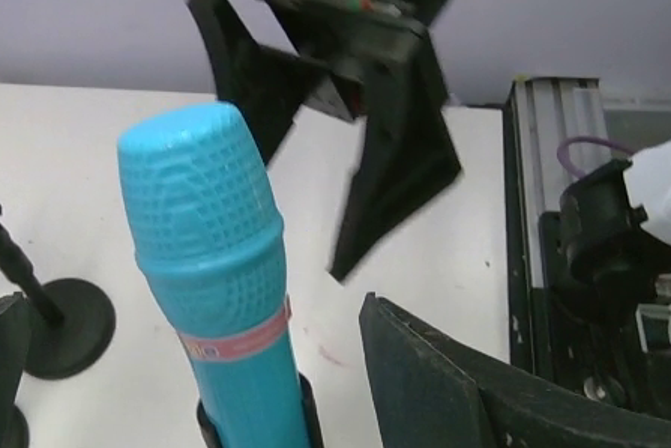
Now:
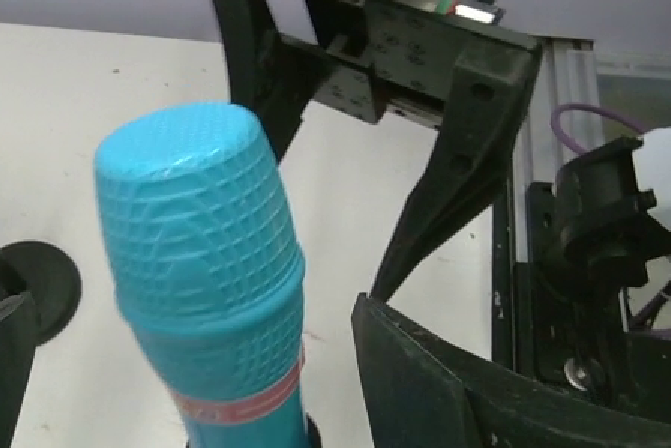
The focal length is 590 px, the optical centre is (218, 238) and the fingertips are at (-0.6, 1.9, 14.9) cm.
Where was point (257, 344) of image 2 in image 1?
[244, 283]
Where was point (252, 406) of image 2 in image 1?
[245, 343]
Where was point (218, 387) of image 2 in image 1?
[215, 321]
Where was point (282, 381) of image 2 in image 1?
[270, 323]
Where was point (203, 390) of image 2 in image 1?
[203, 324]
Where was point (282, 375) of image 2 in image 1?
[269, 316]
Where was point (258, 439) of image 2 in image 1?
[253, 376]
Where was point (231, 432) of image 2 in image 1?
[229, 368]
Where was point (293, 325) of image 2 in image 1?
[275, 272]
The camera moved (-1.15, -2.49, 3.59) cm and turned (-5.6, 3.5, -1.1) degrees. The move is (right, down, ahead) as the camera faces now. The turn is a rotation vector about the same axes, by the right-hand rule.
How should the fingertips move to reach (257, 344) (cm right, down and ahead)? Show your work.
Match in image 1: (244, 283)
Lens distortion: small
With the camera's turn undone = (244, 283) rotated by (5.6, -3.5, 1.1) degrees = (208, 225)
Disparity in y = 225 − 344 = -119 px
Pixels from centre = 225 − 238 = -13 px
Depth = (focal length × move down − pixels from centre × move ahead) ÷ disparity = (590 × (-2.49) − (-13) × 3.59) ÷ (-119) = (-1469.1 − (-46.67)) ÷ (-119) = -1422.43 ÷ (-119) = 12.0 cm
Right of the camera = (x − centre x) × depth ÷ focal length = (257 − 218) × 12.0 ÷ 590 = 0.8 cm
Down from the camera = (y − centre y) × depth ÷ focal length = (344 − 238) × 12.0 ÷ 590 = 2.2 cm
From the fingertips = (right, down, depth) − fingertips = (0.8, 2.2, 12.0) − (-0.6, 1.9, 14.9) = (1.4, 0.3, -2.9) cm
Is that point where the fingertips would close? no
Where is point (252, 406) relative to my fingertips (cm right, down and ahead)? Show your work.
Match in image 1: (245, 343)
Lens distortion: small
With the camera's turn undone = (245, 343) rotated by (5.6, -3.5, 1.1) degrees = (207, 284)
Disparity in y = 284 − 406 = -122 px
Pixels from centre = 284 − 238 = 46 px
Depth = (focal length × move down − pixels from centre × move ahead) ÷ disparity = (590 × (-2.49) − 46 × 3.59) ÷ (-122) = (-1469.1 − 165.14) ÷ (-122) = -1634.24 ÷ (-122) = 13.4 cm
Right of the camera = (x − centre x) × depth ÷ focal length = (252 − 218) × 13.4 ÷ 590 = 0.8 cm
Down from the camera = (y − centre y) × depth ÷ focal length = (406 − 238) × 13.4 ÷ 590 = 3.8 cm
From the fingertips = (right, down, depth) − fingertips = (0.8, 3.8, 13.4) − (-0.6, 1.9, 14.9) = (1.4, 1.9, -1.5) cm
Is that point where the fingertips would close? yes
